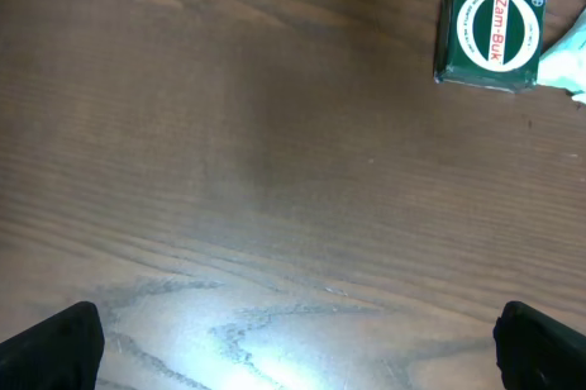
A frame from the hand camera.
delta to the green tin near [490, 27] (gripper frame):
12.6 centimeters right, 4.5 centimeters up and 21.2 centimeters forward
